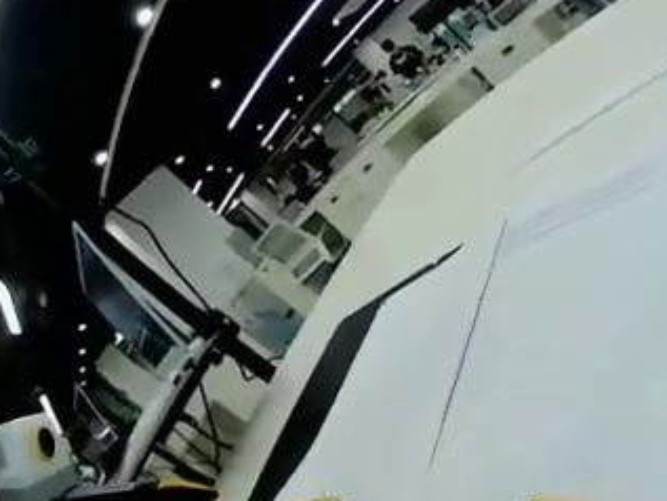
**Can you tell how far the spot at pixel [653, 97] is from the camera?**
30.1cm

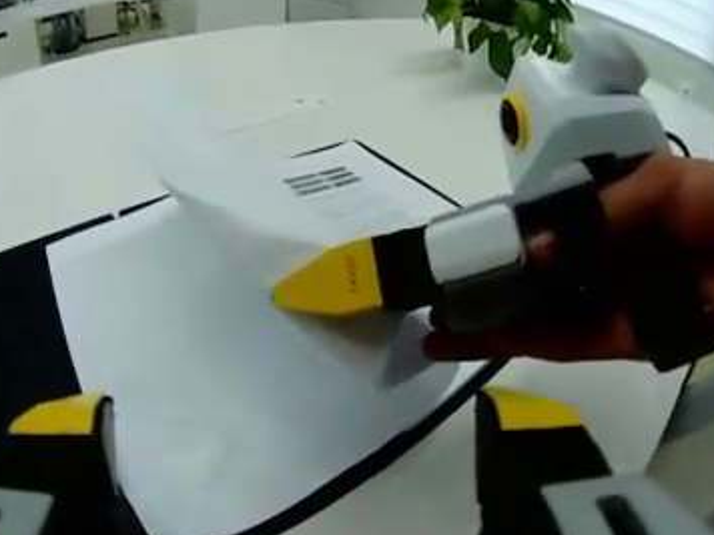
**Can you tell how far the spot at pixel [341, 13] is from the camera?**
299.2cm

